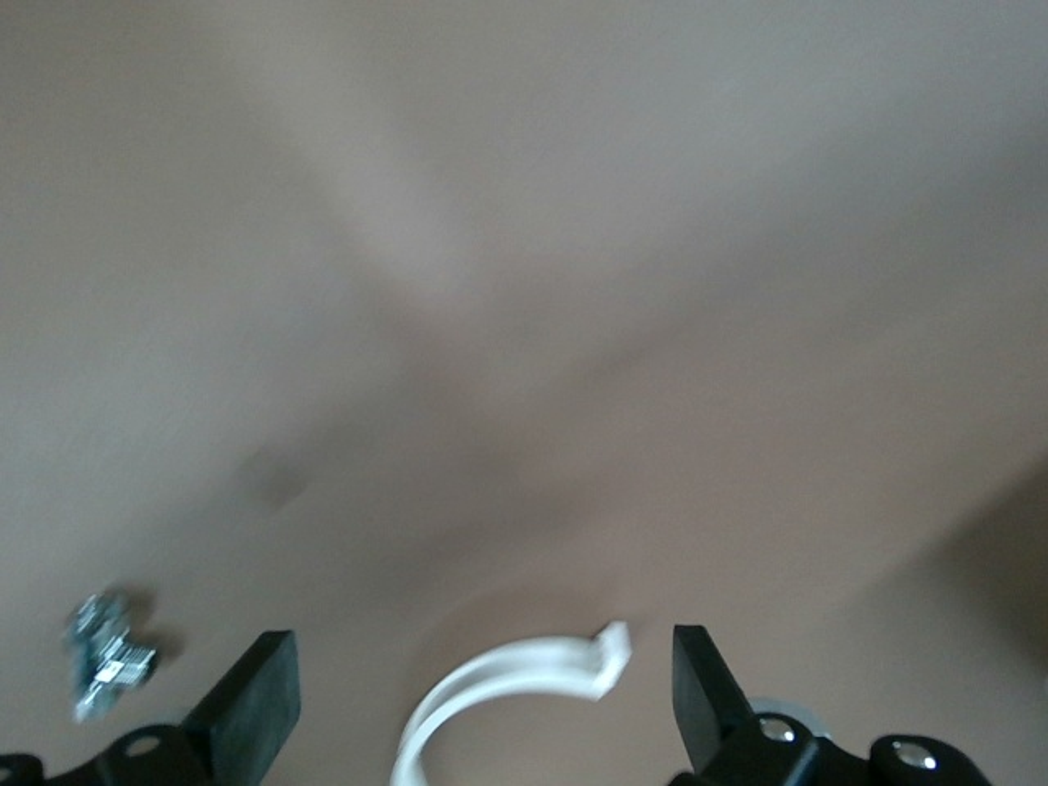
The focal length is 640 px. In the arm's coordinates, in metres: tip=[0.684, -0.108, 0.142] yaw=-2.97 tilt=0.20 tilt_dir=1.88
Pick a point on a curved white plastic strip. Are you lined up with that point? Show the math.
Curved white plastic strip: at (508, 686)
Where the gripper would land: (498, 439)
Error right in the image ≈ 0.002 m
Error up in the image ≈ -0.125 m
Image right, in the arm's axes = (cos(yaw), sin(yaw)) = (cos(-2.97), sin(-2.97)) = (-0.985, -0.171)
Image up, in the arm's axes = (-sin(yaw), cos(yaw)) = (0.171, -0.985)
Move = error right × image right + error up × image up = 0.002 × (-0.985, -0.171) + (-0.125) × (0.171, -0.985) = (-0.023, 0.123) m
New position = tip + move = (0.684, -0.108) + (-0.023, 0.123) = (0.661, 0.015) m
Distance to move = √((-0.023)² + 0.123²) = 0.125 m
Lined up (within 0.02 m)? 0.125 ≥ 0.02, so no
